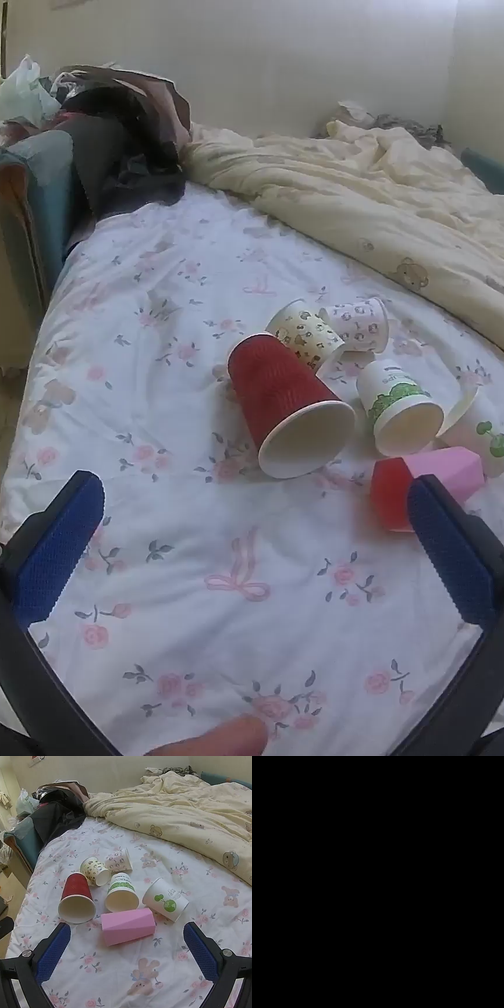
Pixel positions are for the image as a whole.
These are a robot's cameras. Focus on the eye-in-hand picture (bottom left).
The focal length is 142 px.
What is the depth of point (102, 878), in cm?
38.4
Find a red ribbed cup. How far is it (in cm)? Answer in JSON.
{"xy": [76, 899], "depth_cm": 28.7}
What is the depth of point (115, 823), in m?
0.683
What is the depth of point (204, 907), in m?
0.278
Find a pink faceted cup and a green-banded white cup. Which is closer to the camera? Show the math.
Pink faceted cup: pixel (128, 926), depth: about 25.3 cm
Green-banded white cup: pixel (122, 894), depth: about 28.8 cm
Depths: 25.3 < 28.8
Answer: pink faceted cup
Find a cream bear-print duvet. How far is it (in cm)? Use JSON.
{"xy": [213, 818], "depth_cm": 43.9}
